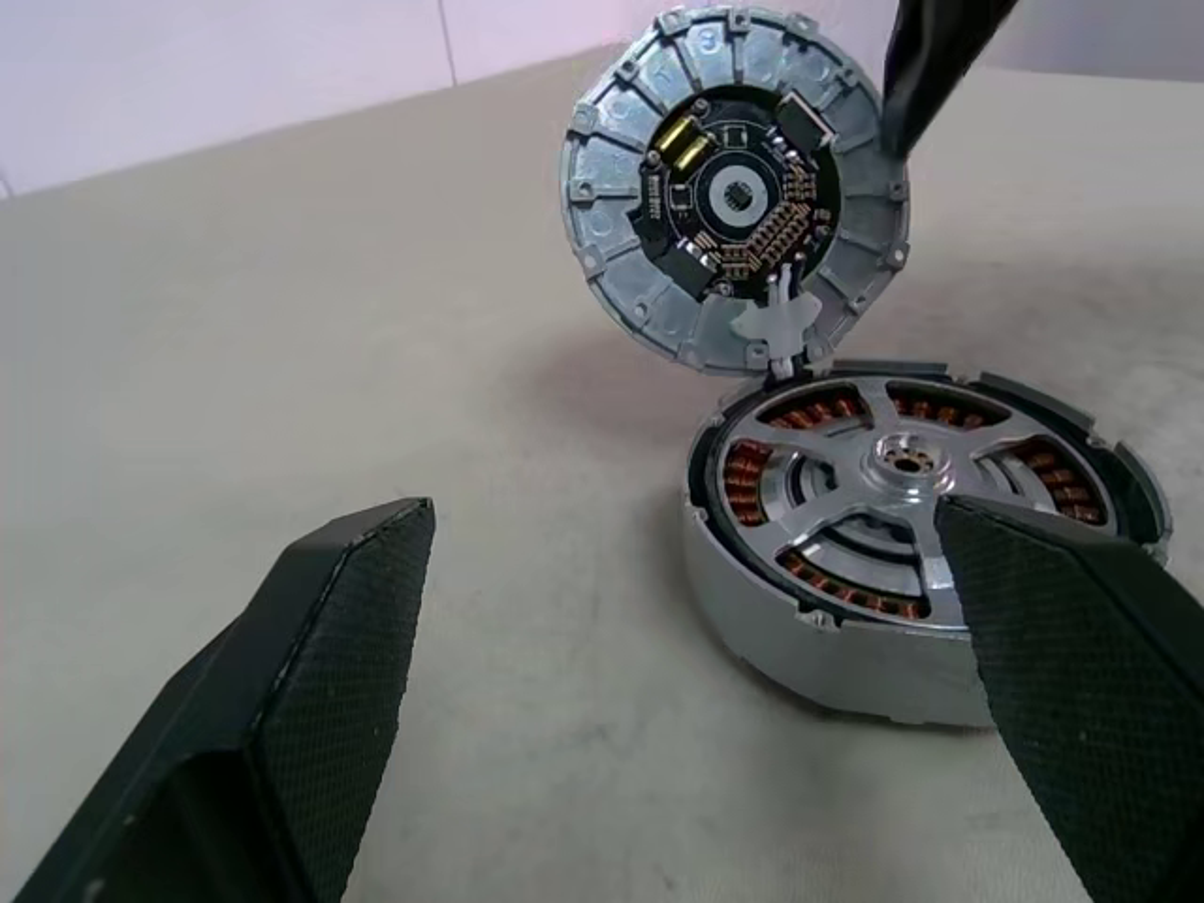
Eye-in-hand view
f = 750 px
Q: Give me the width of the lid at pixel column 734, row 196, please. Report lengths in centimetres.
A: About 8.4 cm, judging by the image.
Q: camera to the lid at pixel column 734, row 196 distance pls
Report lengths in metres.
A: Roughly 0.180 m.
